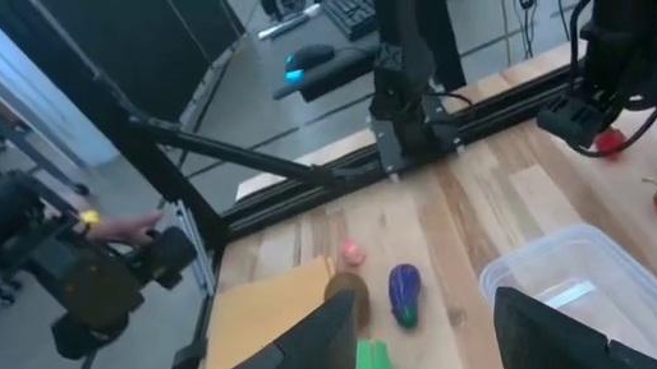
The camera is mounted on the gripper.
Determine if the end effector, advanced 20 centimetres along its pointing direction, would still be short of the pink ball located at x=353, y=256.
Yep
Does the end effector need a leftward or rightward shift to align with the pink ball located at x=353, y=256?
Left
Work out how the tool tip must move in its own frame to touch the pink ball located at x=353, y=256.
Left: 5.6 centimetres, down: 16.0 centimetres, forward: 39.1 centimetres
